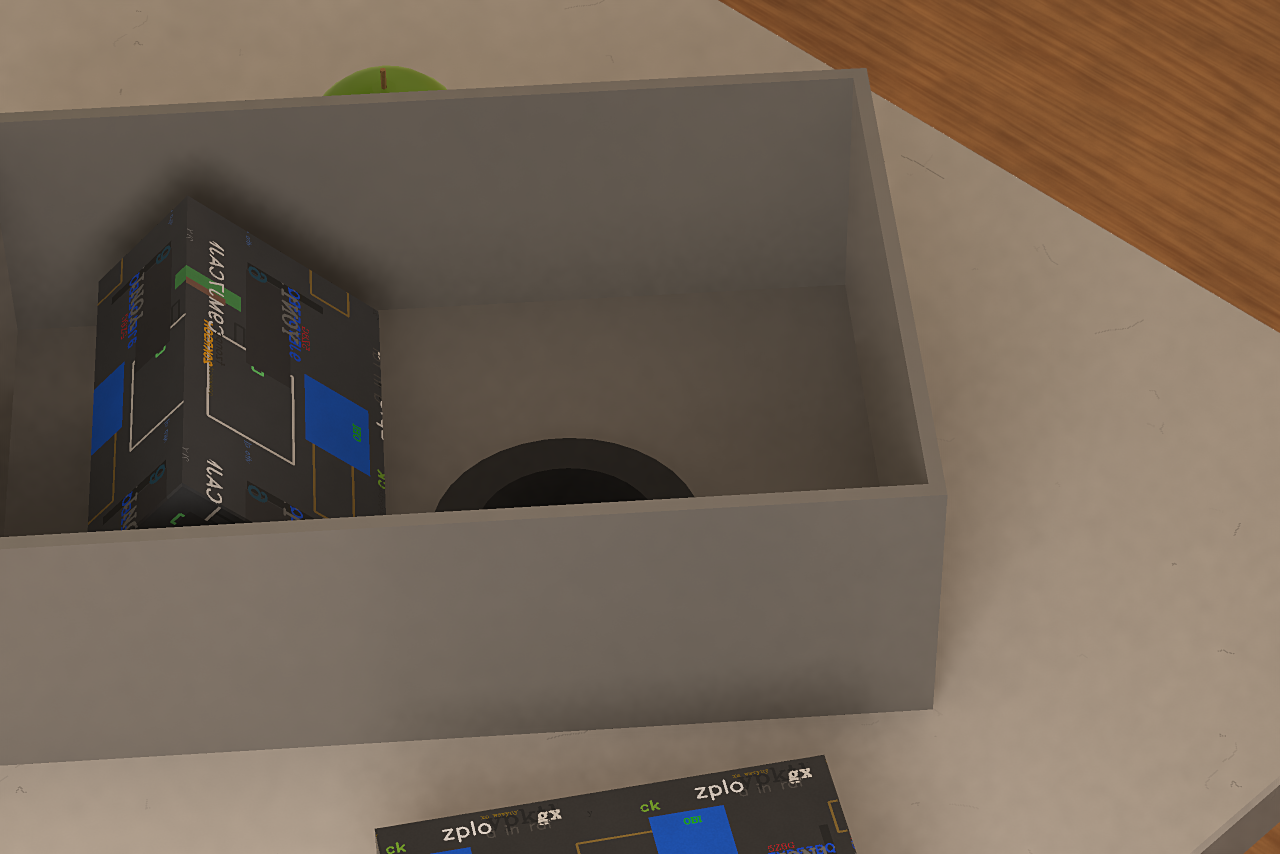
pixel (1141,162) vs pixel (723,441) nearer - Pixel (723,441)
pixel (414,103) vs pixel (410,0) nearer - Pixel (414,103)
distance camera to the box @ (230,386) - 4.9 ft
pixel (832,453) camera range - 5.3 ft
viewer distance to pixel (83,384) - 5.4 ft
